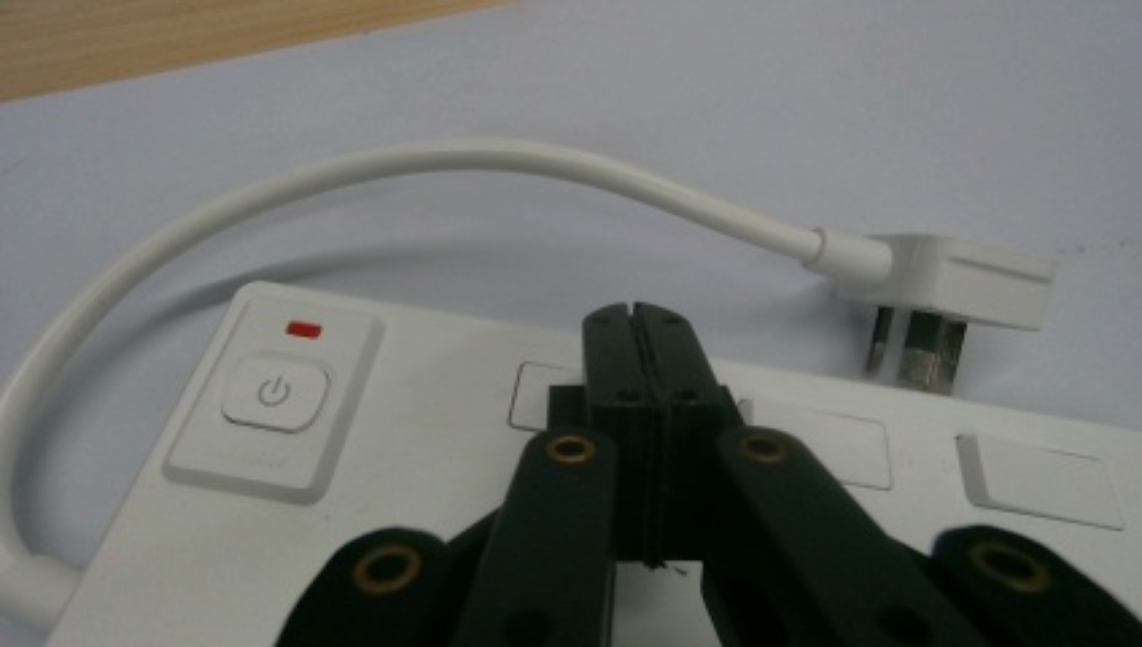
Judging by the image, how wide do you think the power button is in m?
0.018m

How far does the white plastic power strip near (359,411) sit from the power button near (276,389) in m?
0.016m

